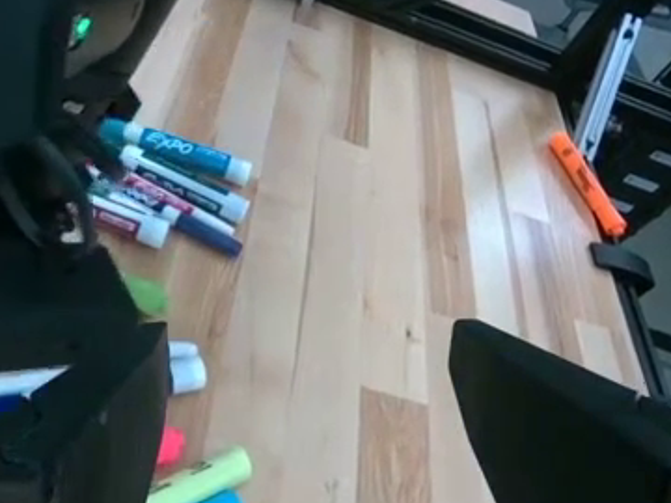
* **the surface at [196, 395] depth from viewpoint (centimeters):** 32.9
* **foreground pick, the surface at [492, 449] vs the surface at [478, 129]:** surface at [492, 449]
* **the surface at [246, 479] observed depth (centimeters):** 31.3
